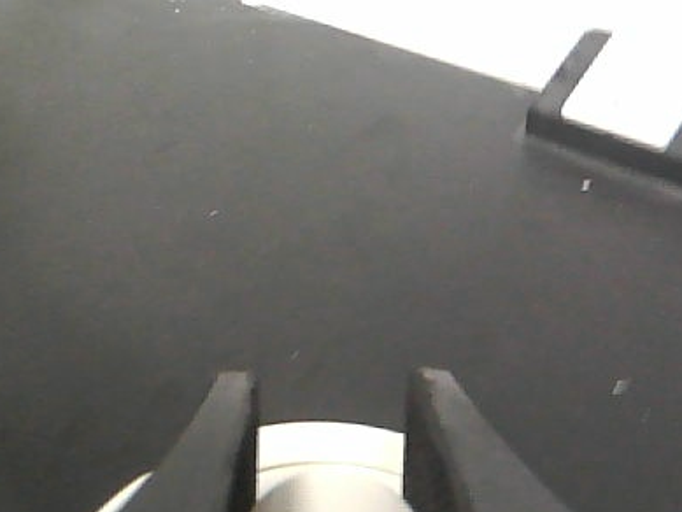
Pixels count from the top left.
- Which sits further from the lens, the spot at <221, 58> or the spot at <509, 476>?
Options: the spot at <509, 476> | the spot at <221, 58>
- the spot at <221, 58>
- How far is the spot at <41, 42> away from the spot at <200, 460>?
Options: 42 centimeters | 89 centimeters | 20 centimeters
- 89 centimeters
- Tell me which of the spot at <200, 460> and the spot at <9, 211> sits nearer to the lens.
Options: the spot at <9, 211> | the spot at <200, 460>
- the spot at <200, 460>
- How much is the distance from the spot at <9, 211> to the spot at <221, 58>?
Options: 13 centimeters | 32 centimeters | 20 centimeters
- 32 centimeters
- Estimate how far from the lens the spot at <41, 42> is.
Options: 46 centimeters | 334 centimeters | 173 centimeters | 89 centimeters
- 89 centimeters
- Quick one: depth of the spot at <74, 130>?
Options: 72 centimeters | 39 centimeters
- 72 centimeters
